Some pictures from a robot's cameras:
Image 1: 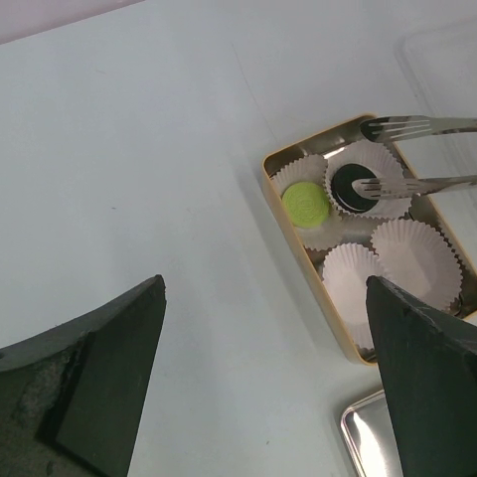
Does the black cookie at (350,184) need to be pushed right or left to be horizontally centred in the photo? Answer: left
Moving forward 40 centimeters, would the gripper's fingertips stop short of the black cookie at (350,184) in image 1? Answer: nope
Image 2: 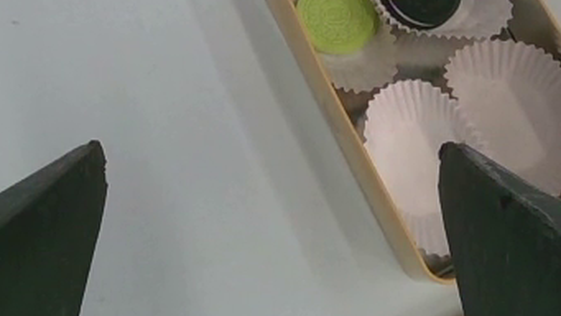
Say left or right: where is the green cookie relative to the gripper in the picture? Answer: right
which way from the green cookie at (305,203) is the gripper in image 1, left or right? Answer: left
